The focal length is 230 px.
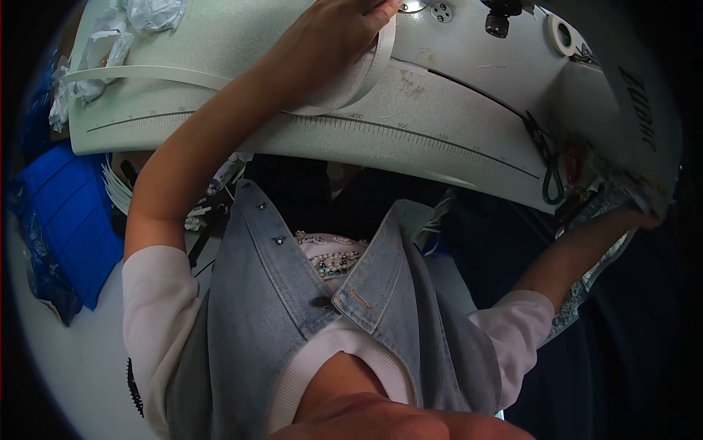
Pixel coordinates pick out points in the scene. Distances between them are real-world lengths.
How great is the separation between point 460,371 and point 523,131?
0.961 feet

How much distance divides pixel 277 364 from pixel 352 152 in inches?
8.55

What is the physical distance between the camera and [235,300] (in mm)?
181

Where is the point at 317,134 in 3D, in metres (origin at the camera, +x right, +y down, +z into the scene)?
(-0.034, -0.089, 0.218)

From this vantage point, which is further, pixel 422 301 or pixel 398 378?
pixel 422 301

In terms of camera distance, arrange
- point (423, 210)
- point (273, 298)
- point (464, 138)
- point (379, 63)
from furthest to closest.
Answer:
point (423, 210) > point (464, 138) > point (273, 298) > point (379, 63)

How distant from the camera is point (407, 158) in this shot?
0.24 metres

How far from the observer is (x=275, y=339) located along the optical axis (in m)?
0.17

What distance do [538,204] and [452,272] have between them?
79.1 cm

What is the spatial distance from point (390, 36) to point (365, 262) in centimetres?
21.0

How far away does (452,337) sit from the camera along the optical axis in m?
0.20

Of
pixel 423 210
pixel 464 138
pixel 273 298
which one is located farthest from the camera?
pixel 423 210

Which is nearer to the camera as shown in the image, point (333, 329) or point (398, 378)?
point (398, 378)

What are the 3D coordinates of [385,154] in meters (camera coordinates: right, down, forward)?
(0.038, -0.072, 0.236)

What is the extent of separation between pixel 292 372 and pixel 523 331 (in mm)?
246

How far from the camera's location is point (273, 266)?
0.22 meters

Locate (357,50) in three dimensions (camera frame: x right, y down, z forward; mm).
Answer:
(5, -127, 133)

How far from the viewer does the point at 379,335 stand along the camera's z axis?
0.18 metres

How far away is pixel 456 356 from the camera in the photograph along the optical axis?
17.7 centimetres

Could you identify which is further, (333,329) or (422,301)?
(422,301)

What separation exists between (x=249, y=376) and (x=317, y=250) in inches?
6.65

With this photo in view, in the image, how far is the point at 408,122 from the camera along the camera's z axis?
21.4 cm

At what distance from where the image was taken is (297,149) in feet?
0.74
